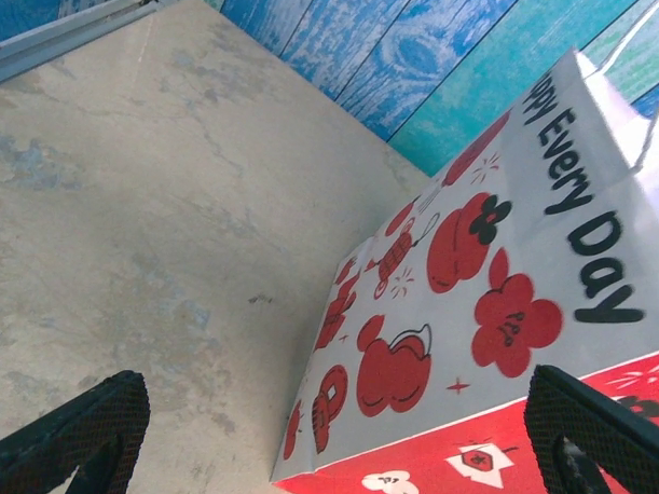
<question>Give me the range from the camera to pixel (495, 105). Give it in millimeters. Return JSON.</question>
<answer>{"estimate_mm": 542}</answer>
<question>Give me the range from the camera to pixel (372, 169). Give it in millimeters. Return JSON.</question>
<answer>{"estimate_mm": 541}</answer>
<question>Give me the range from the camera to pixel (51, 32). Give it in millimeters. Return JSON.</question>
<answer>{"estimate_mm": 427}</answer>
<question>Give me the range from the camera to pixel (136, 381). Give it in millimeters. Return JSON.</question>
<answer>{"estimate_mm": 92}</answer>
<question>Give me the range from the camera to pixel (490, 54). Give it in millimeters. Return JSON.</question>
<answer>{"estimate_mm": 505}</answer>
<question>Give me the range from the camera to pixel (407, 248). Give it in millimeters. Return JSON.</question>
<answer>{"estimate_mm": 265}</answer>
